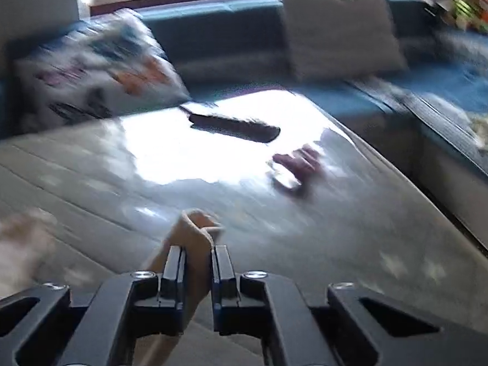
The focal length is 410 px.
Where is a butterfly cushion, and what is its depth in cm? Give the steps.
Location: (109, 68)
Edges: (27, 98), (163, 52)
Apparent size = √((163 - 27)² + (98 - 52)²) = 144 px
True size ≈ 63.6 cm
Depth = focal length × true size / apparent size = 410 × 63.6 / 144 = 181.1 cm
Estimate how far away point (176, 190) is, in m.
0.479
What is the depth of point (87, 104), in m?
1.597
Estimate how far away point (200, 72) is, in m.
1.989
